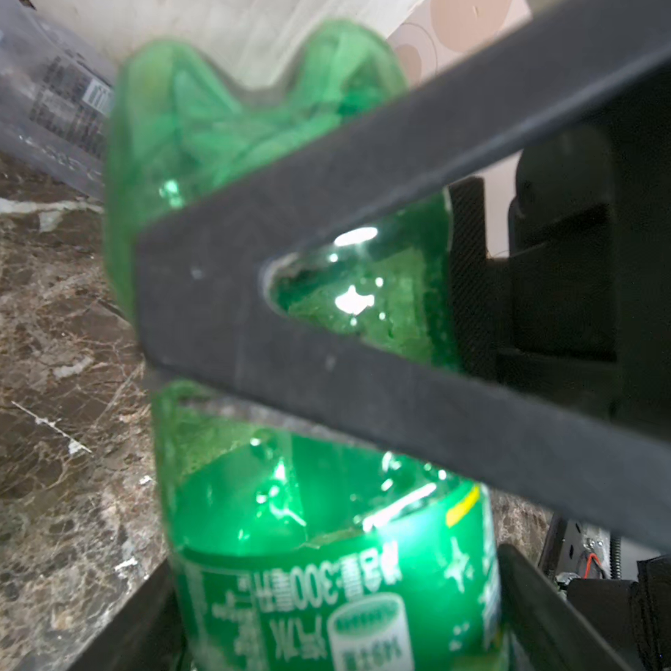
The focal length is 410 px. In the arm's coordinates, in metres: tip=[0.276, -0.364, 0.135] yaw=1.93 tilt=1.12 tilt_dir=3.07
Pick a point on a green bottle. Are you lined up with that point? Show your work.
Green bottle: at (377, 555)
Where the gripper would land if lowered straight down: (339, 572)
Gap right in the picture: about -0.020 m, ignoring height (the point only appears right of the landing spot because of the viewpoint)
Gap up in the picture: about 0.002 m
Picture right, in the arm's axes = (cos(yaw), sin(yaw)) = (cos(1.93), sin(1.93)) = (-0.352, 0.936)
Picture up, in the arm's axes = (-sin(yaw), cos(yaw)) = (-0.936, -0.352)
Move = gap right * picture right + gap up * picture up = -0.020 * (-0.352, 0.936) + 0.002 * (-0.936, -0.352) = (0.005, -0.019) m
New position = tip + move = (0.276, -0.364) + (0.005, -0.019) = (0.281, -0.383) m
Length of the move = sqrt(0.005^2 + (-0.019)^2) = 0.01965 m
Lined up (within 0.02 m)? 0.01965 < 0.02, so yes
